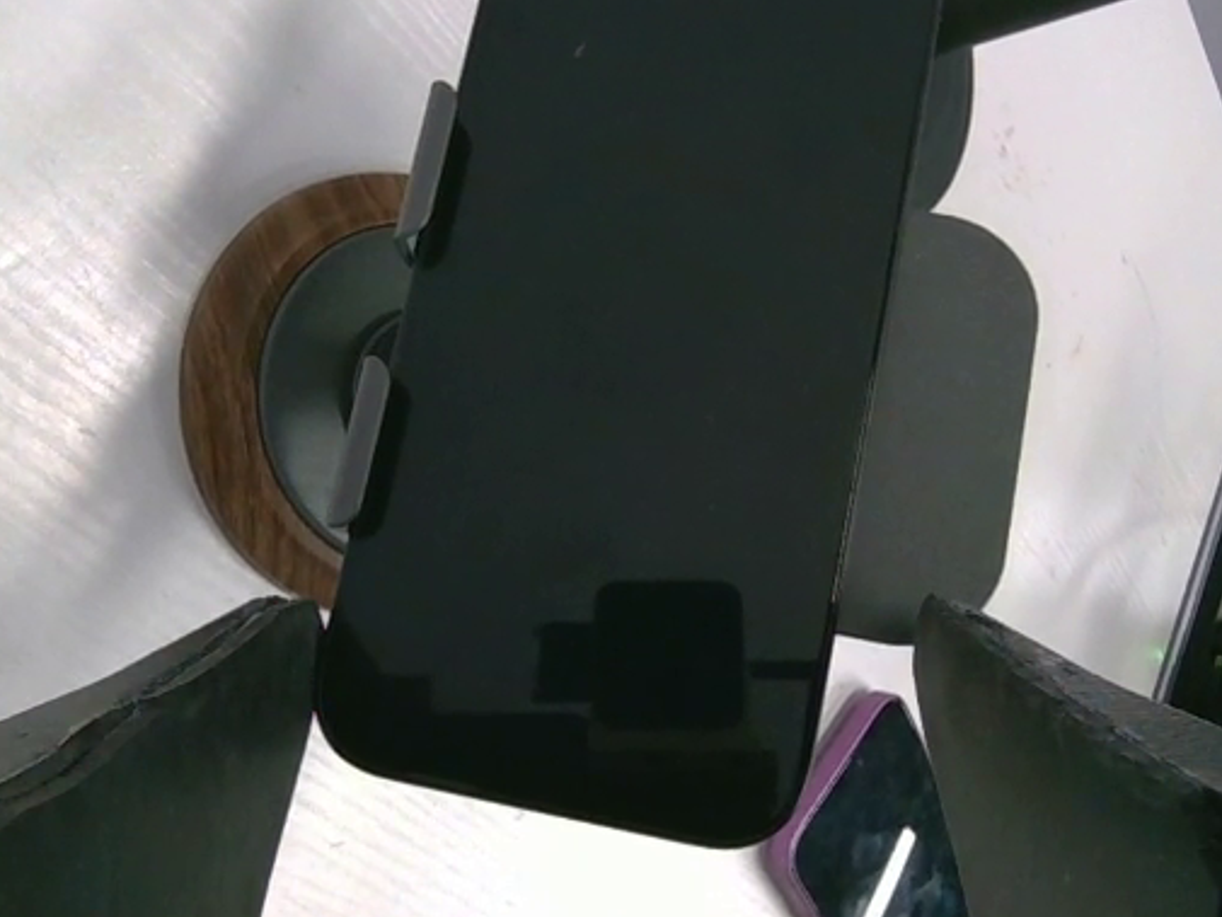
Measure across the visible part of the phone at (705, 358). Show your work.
Real size ≈ 7.0 cm
Edge pixels: (409, 295), (870, 393)
Apparent size = √((870 - 409)² + (393 - 295)²) = 471 px
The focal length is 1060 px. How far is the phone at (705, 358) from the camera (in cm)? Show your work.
Distance = focal length × real size / apparent size = 1060 × 7.0 / 471 = 15.8 cm
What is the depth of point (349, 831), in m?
0.225
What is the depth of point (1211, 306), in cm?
52.7
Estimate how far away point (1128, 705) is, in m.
0.101
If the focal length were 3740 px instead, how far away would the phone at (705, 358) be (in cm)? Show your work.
Distance = focal length × real size / apparent size = 3740 × 7.0 / 471 = 55.6 cm
